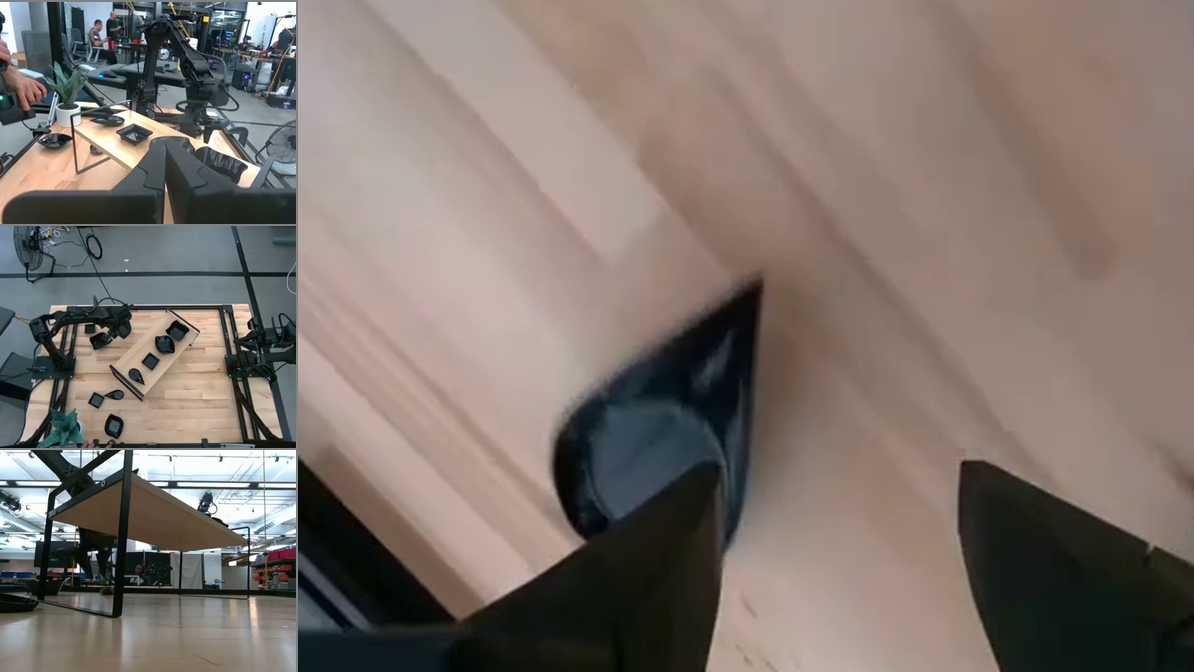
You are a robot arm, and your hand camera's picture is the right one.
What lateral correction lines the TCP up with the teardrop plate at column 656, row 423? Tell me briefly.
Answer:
0.04 m left, roughly.
